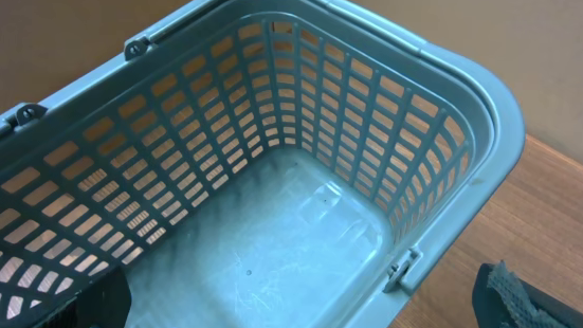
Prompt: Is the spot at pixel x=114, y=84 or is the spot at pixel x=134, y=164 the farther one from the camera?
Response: spot at pixel x=134, y=164

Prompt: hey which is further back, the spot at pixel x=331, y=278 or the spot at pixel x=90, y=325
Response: spot at pixel x=331, y=278

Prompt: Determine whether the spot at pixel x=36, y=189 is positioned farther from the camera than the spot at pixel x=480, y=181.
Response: yes

